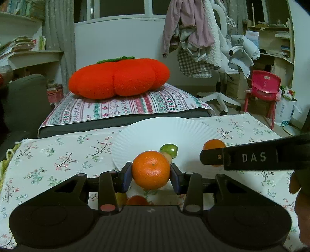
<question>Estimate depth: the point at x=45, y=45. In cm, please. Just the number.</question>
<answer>118.9</answer>
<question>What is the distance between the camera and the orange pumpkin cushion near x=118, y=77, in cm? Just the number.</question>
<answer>37.1</answer>
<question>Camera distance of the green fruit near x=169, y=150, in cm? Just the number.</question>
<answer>26.5</answer>
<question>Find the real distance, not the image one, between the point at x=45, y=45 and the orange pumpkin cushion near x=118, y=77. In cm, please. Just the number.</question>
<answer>173.4</answer>
